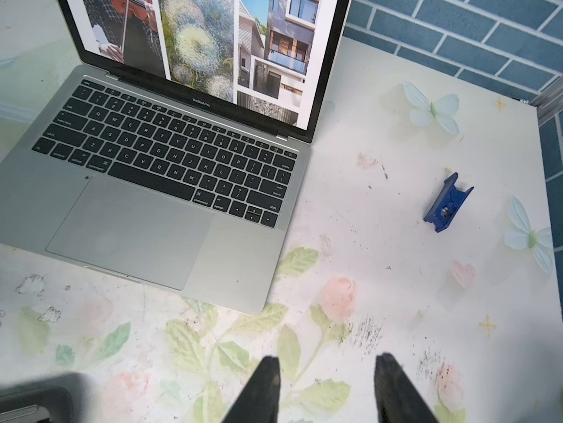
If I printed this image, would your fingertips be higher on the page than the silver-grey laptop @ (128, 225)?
no
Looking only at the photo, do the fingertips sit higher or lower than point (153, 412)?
higher
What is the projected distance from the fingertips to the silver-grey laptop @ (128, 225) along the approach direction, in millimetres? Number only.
189
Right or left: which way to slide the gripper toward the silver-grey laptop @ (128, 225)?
left
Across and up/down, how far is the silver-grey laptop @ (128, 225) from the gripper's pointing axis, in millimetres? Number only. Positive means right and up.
-216, -49
